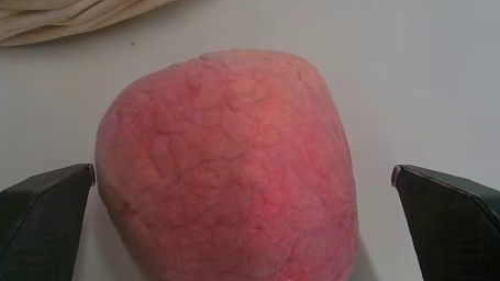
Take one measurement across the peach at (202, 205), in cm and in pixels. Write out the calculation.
Real span ≈ 5.0 cm
Edges: (119, 232), (349, 158)
Apparent span = sqrt((349 - 119)^2 + (232 - 158)^2) = 242 px
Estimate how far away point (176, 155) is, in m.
0.081
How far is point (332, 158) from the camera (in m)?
0.087
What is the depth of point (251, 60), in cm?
9.0
